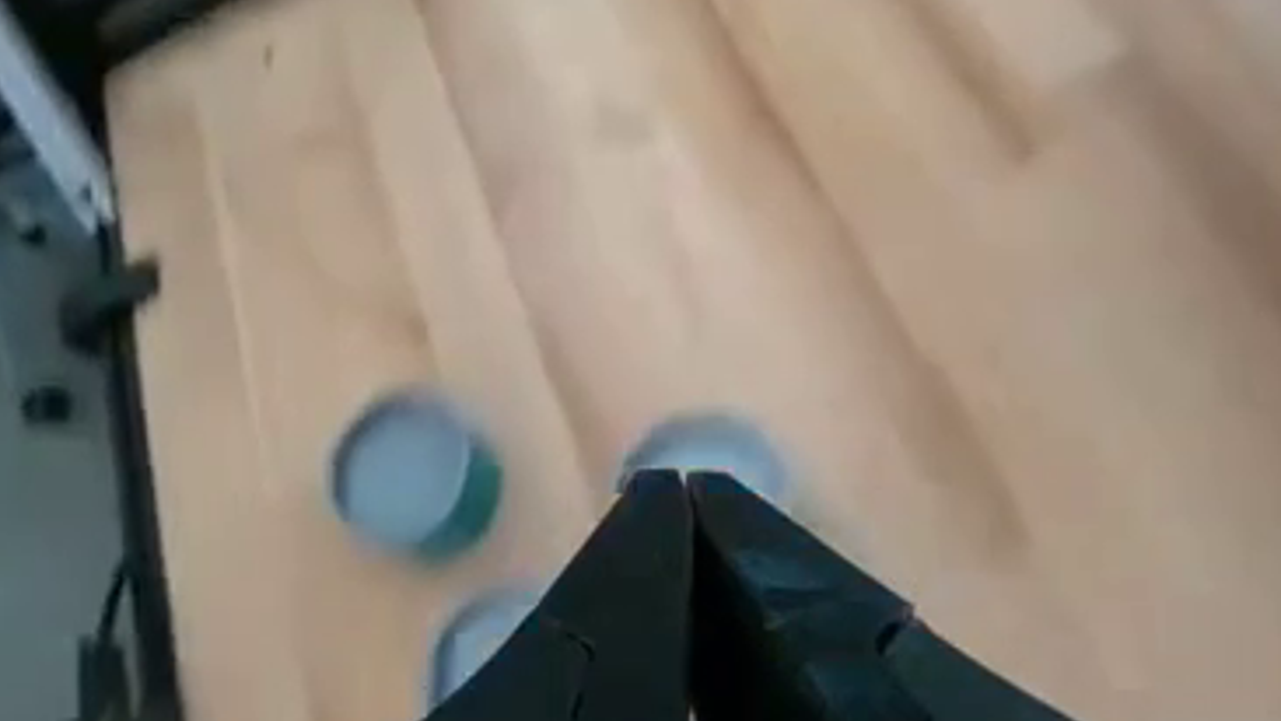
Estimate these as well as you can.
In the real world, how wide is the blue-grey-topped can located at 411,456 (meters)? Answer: 0.072
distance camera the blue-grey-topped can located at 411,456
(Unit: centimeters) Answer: 45.7
